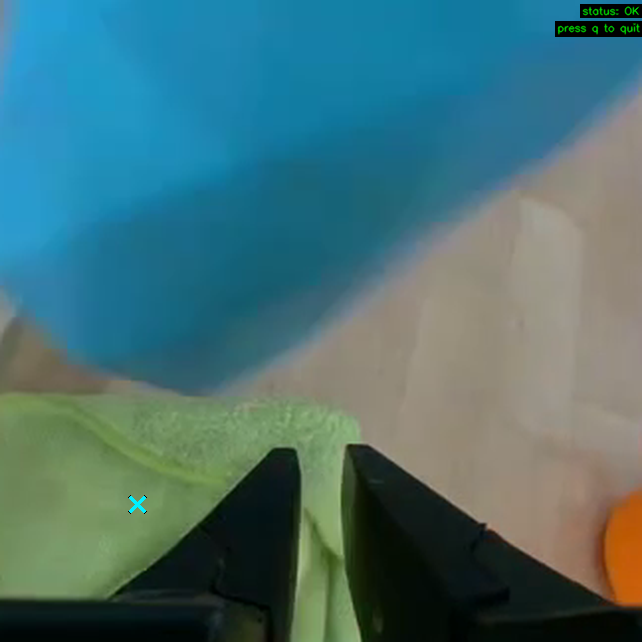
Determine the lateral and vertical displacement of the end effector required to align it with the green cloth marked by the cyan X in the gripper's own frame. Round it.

left 0.06 metres, down 0.09 metres

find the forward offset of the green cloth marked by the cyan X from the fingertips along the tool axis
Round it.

0.14 metres

